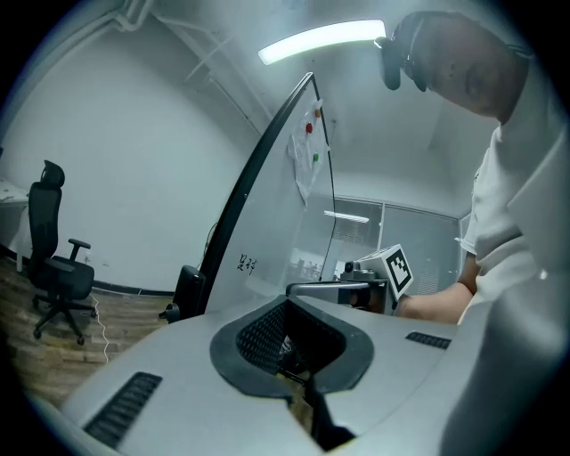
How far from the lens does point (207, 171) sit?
1.80 m

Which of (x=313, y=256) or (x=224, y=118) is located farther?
(x=224, y=118)

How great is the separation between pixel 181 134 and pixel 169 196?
2.826ft

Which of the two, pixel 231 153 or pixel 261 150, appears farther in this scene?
pixel 231 153

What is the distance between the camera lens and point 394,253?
163mm

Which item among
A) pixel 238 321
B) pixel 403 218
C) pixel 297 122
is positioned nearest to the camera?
pixel 238 321

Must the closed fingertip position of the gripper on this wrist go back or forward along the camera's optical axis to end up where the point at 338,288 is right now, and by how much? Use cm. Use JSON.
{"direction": "forward", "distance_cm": 4.2}

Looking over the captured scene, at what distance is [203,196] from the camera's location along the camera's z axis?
5.974 ft

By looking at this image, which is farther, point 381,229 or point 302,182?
point 381,229

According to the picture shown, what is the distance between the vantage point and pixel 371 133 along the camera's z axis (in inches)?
73.37

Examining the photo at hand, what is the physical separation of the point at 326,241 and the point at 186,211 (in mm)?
1843

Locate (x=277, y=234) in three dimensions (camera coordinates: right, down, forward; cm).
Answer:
(-1.7, 1.2, 28.8)

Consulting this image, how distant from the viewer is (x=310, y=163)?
0.38 metres

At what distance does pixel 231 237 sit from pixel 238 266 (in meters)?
0.05

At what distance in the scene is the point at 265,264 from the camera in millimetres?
270

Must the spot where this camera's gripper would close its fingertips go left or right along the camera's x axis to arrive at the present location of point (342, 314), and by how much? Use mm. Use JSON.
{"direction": "right", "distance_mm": 26}

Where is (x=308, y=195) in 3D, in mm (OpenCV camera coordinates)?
(73, -106, 409)

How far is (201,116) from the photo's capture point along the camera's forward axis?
1.47 meters

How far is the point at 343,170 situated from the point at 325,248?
6.028 ft

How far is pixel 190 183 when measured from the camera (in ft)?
5.28

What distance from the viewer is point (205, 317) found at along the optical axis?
60 mm

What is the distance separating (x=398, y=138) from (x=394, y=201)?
123.7 cm

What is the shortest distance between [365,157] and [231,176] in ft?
8.09

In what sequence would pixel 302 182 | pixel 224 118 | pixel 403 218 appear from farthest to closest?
pixel 224 118
pixel 403 218
pixel 302 182

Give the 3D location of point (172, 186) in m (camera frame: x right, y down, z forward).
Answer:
(-1.466, -0.558, 1.408)

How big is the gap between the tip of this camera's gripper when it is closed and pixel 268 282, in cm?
20.4

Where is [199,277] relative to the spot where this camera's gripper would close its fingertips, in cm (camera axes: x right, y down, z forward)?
(-10.1, -0.1, 1.8)
